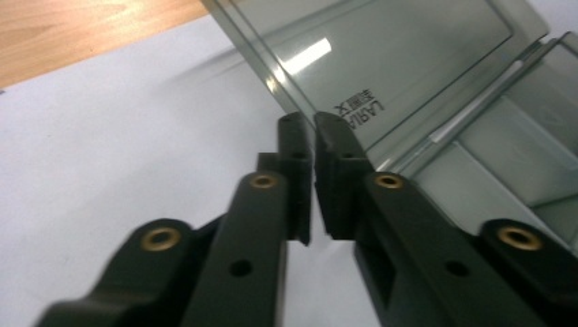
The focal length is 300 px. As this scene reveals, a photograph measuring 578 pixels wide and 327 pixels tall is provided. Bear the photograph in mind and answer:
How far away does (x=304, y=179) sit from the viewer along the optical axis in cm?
8.7

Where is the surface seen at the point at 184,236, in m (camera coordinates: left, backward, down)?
(0.023, -0.064, 0.016)

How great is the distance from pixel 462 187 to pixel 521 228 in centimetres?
12.0

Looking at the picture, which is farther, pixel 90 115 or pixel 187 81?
pixel 187 81

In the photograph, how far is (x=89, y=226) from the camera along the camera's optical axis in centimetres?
13.3

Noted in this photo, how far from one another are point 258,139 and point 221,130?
0.070ft

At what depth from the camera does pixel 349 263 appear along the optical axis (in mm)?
146

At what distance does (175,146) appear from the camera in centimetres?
15.8

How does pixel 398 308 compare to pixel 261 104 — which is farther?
pixel 261 104

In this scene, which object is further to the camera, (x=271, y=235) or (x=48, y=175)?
(x=48, y=175)

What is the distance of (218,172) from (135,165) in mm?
42

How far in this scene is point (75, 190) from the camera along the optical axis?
5.47 inches

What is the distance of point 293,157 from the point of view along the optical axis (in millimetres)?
90

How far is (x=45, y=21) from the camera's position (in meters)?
0.201

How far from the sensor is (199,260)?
0.064 metres

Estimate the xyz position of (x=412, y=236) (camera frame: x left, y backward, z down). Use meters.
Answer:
(-0.024, -0.059, 0.014)

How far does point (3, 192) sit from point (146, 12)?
0.155 m

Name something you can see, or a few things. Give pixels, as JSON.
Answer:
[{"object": "lid", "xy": [396, 55]}]
